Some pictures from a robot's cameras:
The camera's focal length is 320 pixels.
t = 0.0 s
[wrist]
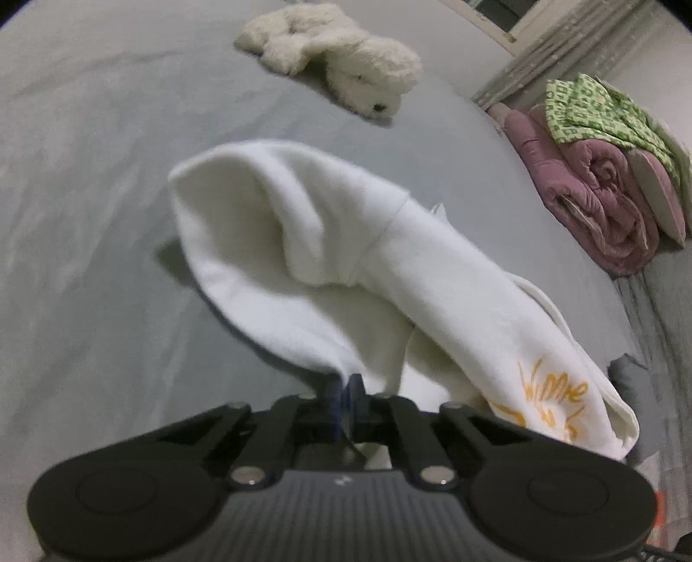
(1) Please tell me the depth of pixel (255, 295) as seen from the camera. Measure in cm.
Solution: About 16.1 cm.
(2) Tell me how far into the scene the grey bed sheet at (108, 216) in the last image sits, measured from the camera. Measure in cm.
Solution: About 14.1 cm from the camera.
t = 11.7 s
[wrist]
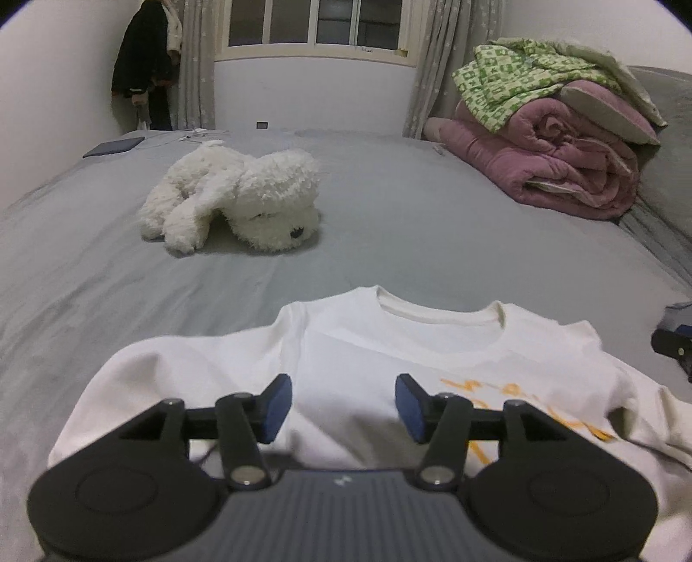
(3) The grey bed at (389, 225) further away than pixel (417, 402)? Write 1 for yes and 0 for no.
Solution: 1
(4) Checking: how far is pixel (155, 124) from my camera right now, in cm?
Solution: It's 177.5 cm away.
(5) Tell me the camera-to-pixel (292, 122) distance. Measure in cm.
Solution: Looks like 202.4 cm.
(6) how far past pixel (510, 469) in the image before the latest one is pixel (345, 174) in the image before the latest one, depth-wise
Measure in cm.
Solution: Pixel (345, 174) in the image before the latest one sits 7.9 cm further back.
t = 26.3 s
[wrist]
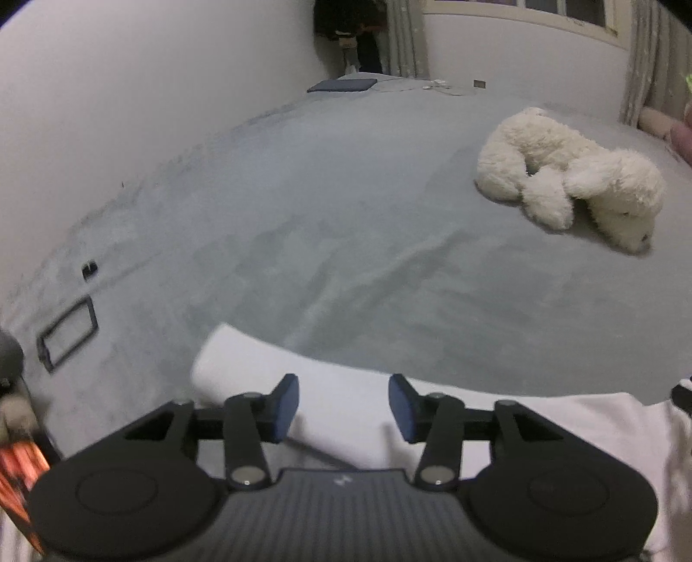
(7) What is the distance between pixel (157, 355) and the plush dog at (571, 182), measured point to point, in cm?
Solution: I get 48.3 cm.
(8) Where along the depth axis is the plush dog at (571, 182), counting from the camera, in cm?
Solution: I'd say 28.8 cm.
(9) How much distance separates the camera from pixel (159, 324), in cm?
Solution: The depth is 29.6 cm.
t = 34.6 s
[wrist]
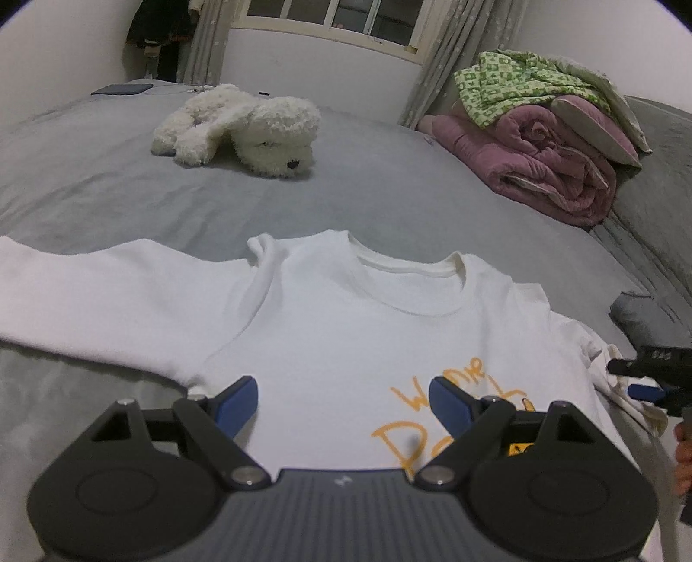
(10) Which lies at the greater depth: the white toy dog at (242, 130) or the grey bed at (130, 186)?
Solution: The white toy dog is the farther one.
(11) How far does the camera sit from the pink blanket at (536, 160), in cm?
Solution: Estimated at 72.4 cm.
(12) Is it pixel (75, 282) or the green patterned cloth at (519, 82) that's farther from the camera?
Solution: The green patterned cloth at (519, 82).
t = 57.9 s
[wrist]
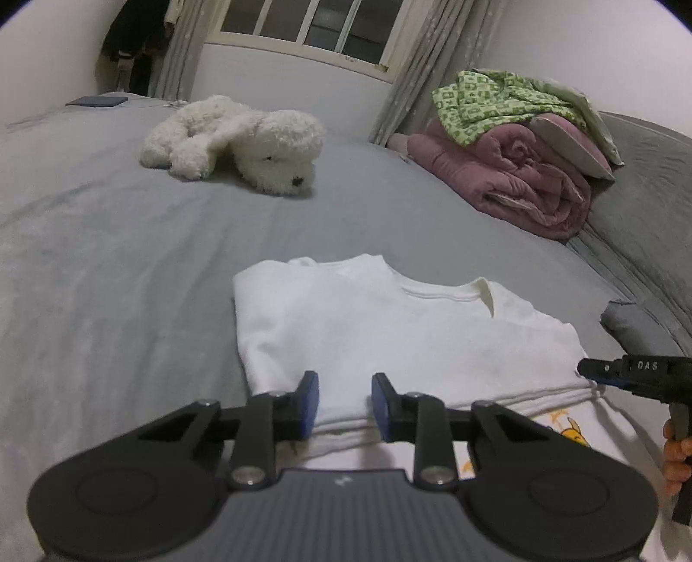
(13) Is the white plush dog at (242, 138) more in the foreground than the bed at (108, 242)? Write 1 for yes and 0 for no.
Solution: 0
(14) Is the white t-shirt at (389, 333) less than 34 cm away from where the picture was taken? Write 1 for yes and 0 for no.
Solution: 1
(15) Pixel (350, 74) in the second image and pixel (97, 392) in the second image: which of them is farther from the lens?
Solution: Pixel (350, 74) in the second image is the more distant one.
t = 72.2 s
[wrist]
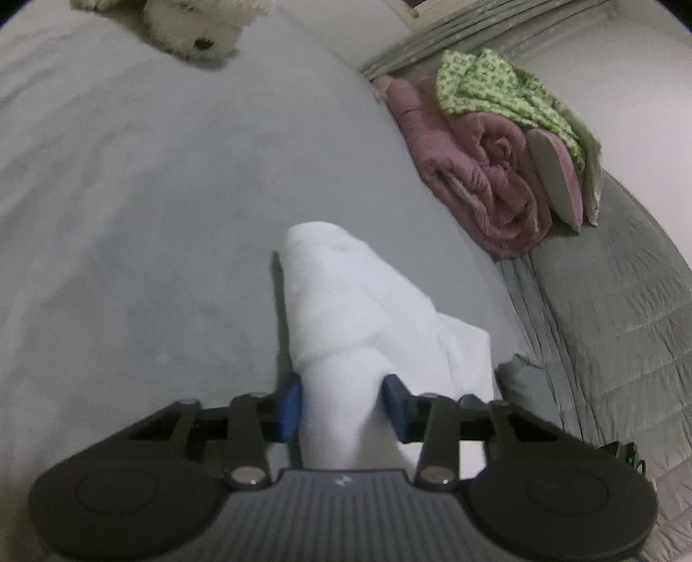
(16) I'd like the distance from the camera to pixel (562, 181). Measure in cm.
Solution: Roughly 70.2 cm from the viewpoint.
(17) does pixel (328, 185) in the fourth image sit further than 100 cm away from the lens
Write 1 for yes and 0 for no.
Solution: 0
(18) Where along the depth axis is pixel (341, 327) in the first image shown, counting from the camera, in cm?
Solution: Approximately 16.8 cm.
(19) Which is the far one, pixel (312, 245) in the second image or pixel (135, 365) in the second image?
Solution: Farther: pixel (312, 245) in the second image
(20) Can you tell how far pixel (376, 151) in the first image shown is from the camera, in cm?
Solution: Close to 33.4 cm.
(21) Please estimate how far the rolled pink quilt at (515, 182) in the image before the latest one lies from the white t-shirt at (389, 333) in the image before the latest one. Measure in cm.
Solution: 84.4 cm
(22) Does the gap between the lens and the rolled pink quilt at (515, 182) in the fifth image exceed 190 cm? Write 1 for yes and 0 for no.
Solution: 0
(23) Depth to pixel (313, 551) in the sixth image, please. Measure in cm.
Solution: 4.2 cm, roughly.
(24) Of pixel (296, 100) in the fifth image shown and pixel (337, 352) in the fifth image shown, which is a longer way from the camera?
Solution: Pixel (296, 100) in the fifth image shown is further.
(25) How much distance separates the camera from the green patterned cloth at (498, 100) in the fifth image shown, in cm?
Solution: Estimated at 83.2 cm.
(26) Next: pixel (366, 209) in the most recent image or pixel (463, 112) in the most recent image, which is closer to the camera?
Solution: Pixel (366, 209) in the most recent image, I think.
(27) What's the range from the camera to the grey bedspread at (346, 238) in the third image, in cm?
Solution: Around 34.5 cm.
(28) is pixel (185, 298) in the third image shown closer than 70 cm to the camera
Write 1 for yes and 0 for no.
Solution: 1
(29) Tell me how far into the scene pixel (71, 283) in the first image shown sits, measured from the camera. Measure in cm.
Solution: Around 11.5 cm.
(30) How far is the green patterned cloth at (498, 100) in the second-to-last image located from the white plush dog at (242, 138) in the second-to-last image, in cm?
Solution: 93.4 cm or so.
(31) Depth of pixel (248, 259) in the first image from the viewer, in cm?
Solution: It's about 16.1 cm away.
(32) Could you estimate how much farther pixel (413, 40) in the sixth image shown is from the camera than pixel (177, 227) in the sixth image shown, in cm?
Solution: Roughly 134.5 cm farther from the camera.
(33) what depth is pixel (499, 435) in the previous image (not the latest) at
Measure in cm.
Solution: It's about 7.5 cm away.
